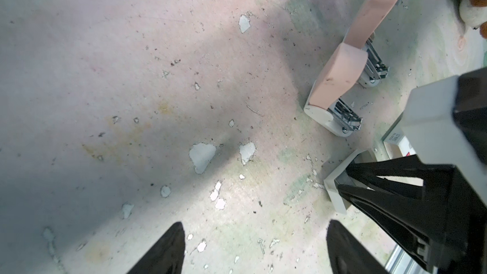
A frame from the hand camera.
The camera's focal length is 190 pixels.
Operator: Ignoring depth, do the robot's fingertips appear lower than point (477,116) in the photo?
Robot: yes
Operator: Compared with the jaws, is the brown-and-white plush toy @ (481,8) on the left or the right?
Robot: right
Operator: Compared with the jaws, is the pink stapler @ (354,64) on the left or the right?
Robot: right
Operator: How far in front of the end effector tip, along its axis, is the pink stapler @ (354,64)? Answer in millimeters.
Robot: 45 mm
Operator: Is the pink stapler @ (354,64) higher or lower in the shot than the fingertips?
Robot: higher
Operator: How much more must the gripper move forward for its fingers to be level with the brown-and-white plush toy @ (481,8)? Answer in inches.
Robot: 9.6 in
